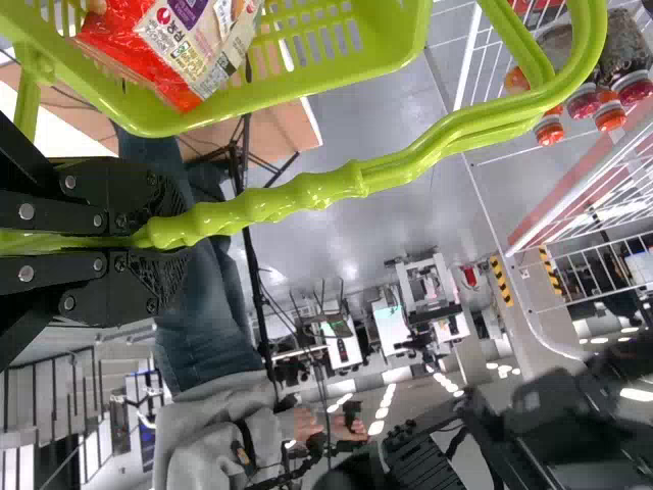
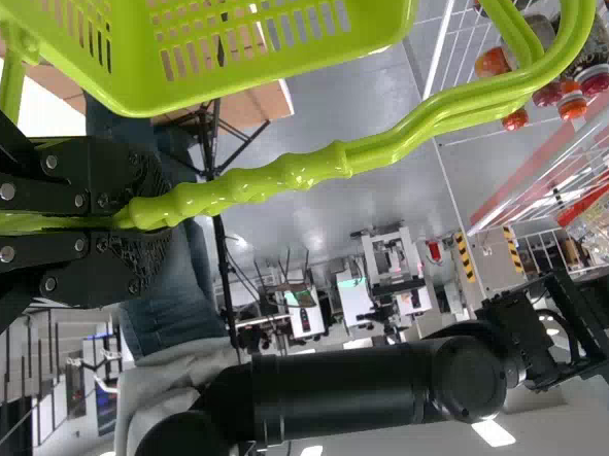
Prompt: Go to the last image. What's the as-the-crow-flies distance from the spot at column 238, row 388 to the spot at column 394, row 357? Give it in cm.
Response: 14.6 centimetres.

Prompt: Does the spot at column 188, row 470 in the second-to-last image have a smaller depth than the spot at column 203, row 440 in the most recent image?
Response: No.

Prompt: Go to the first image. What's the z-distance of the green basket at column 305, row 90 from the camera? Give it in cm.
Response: 32.5 centimetres.

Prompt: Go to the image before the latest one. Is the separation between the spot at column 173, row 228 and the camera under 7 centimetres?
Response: No.

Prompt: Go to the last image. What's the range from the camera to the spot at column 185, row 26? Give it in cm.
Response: 34.0 centimetres.

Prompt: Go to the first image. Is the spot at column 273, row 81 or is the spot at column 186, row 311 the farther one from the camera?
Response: The spot at column 186, row 311.

